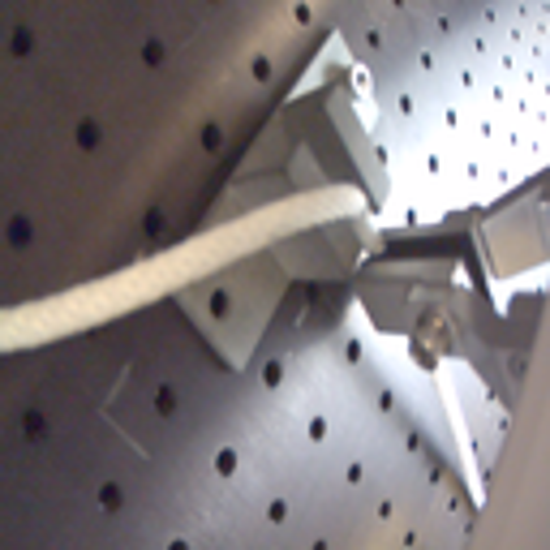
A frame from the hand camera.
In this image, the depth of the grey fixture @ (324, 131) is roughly 0.117 m.
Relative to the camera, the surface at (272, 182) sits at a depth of 0.108 m.
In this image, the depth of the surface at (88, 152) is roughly 0.103 m.
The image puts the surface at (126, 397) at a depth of 0.110 m.
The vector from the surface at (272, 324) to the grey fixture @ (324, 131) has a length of 0.046 m.
